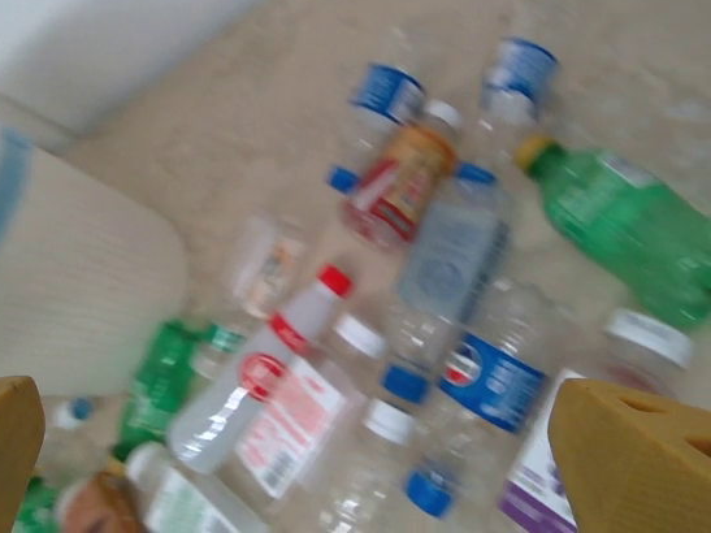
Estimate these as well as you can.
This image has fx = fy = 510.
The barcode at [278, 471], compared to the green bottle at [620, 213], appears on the left side in the image.
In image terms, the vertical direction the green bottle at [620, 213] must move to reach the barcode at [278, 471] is down.
